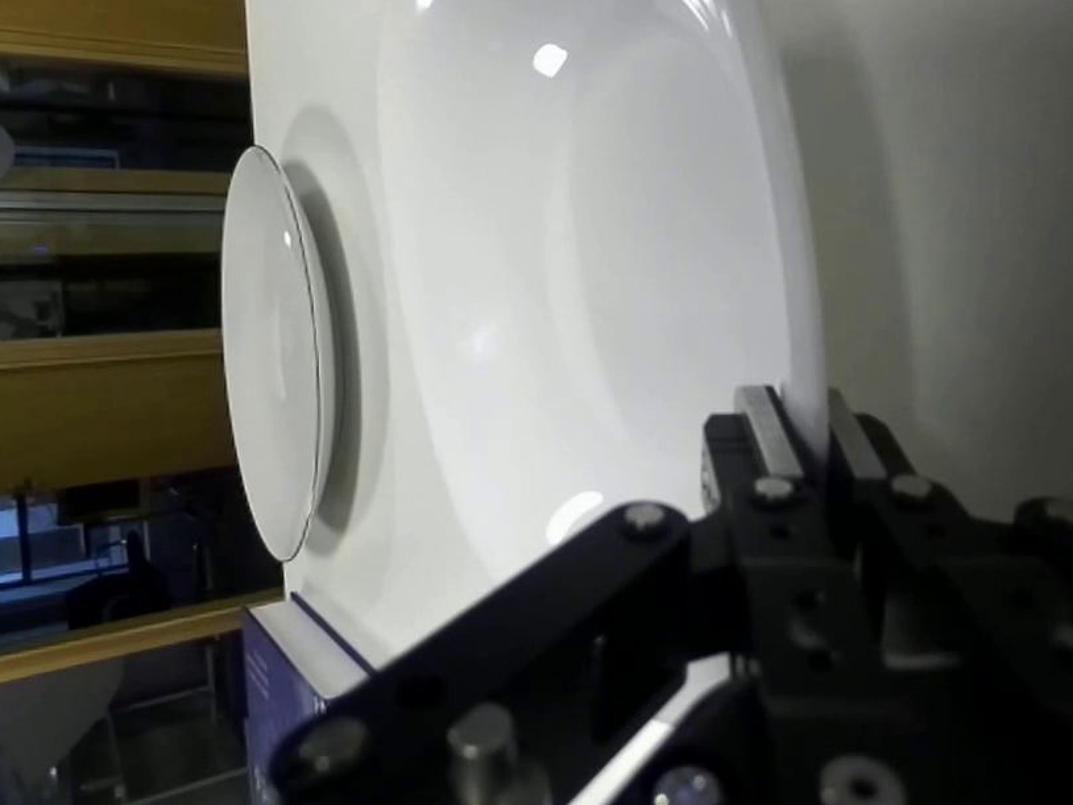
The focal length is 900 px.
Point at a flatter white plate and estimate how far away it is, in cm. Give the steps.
Pixel: (274, 303)
Edges: (267, 152), (292, 556)
Size in pixels = sqrt((292 - 267)^2 + (556 - 152)^2) = 405 px
True size: about 24.1 cm
Depth = focal length * true size / size in pixels = 900 * 24.1 / 405 = 53.6 cm
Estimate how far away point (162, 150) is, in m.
3.317
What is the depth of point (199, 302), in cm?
371.3
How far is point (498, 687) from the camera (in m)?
0.091
